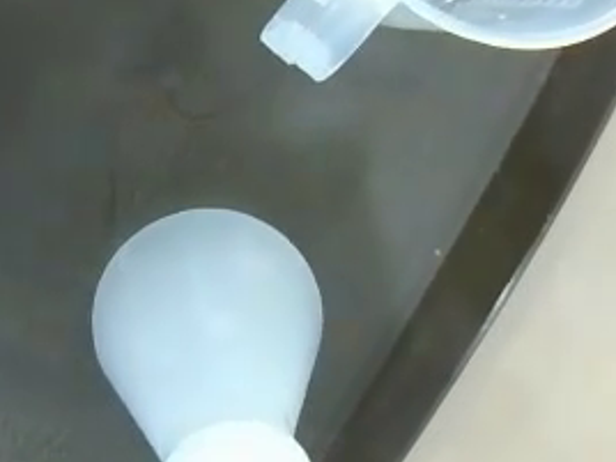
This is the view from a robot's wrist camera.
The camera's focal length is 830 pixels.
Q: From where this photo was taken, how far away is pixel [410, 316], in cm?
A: 32.8 cm
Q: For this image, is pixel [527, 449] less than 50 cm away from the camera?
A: yes
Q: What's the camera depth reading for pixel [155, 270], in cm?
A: 26.7 cm
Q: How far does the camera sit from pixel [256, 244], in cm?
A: 28.1 cm
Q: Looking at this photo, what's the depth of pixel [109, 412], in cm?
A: 31.7 cm
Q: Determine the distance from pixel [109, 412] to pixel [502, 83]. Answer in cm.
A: 19.9 cm
